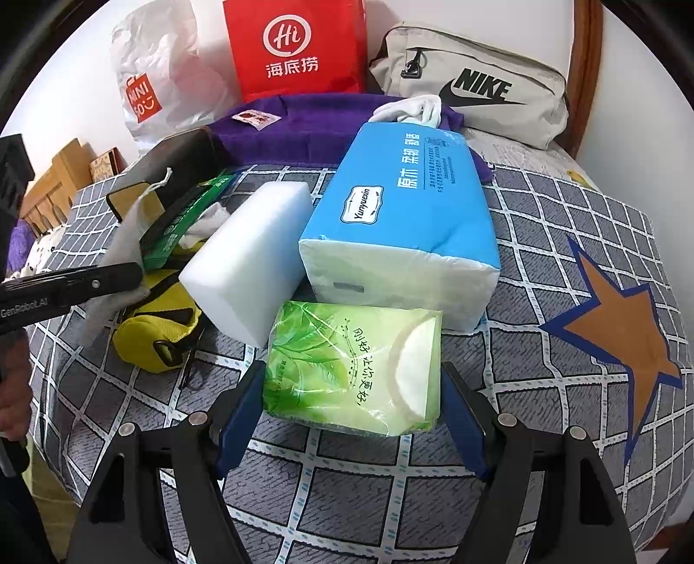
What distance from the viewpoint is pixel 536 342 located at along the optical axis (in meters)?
0.125

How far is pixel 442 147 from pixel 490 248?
93 mm

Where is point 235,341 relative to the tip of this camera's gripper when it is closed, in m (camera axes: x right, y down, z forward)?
(-0.067, -0.011, 0.010)

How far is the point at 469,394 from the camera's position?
0.084 m

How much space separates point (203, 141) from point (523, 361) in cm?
33.9

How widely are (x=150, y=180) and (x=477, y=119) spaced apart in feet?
1.426

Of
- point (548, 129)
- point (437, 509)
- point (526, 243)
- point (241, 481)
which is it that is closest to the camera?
point (437, 509)

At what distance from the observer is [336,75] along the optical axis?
0.331m

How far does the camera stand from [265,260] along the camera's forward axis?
0.115 metres

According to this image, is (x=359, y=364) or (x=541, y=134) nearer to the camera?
(x=359, y=364)

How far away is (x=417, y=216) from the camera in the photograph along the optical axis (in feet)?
0.358

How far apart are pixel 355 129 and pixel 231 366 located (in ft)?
1.044

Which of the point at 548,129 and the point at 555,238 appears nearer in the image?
the point at 555,238

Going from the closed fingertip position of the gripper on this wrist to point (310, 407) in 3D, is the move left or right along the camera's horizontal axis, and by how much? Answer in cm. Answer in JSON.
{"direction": "left", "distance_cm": 1.8}

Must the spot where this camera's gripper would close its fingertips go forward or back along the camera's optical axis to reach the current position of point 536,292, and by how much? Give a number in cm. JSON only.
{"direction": "forward", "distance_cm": 2.1}

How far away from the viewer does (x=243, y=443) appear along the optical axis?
0.076 metres

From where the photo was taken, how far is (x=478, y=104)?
0.297 m

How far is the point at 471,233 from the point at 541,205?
177 millimetres

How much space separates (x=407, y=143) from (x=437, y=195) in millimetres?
64

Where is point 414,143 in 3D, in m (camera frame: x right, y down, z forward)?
(0.040, -0.100, 0.153)

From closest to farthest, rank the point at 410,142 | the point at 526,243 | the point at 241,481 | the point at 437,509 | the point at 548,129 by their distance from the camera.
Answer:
the point at 437,509 → the point at 241,481 → the point at 410,142 → the point at 526,243 → the point at 548,129

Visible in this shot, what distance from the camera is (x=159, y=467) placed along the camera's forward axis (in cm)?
5.6

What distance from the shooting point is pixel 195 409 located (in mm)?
118

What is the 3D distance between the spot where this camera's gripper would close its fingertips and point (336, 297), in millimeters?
37

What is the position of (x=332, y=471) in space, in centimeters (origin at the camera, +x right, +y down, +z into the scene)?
(-0.9, 7.9, 10.1)

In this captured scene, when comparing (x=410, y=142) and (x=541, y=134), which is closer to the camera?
(x=410, y=142)

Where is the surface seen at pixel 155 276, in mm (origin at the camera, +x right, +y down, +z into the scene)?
(-137, -13, 149)
